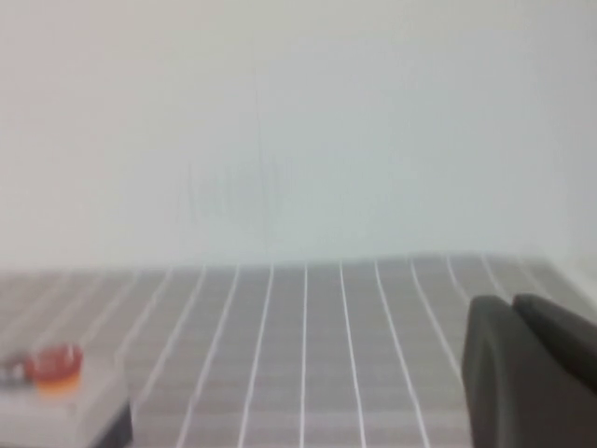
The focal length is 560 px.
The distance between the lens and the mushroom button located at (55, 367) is 39.6 cm.
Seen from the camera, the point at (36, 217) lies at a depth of 79.3 cm.
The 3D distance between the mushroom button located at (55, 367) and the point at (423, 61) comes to 55.4 cm.
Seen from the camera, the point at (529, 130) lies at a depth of 73.8 cm.
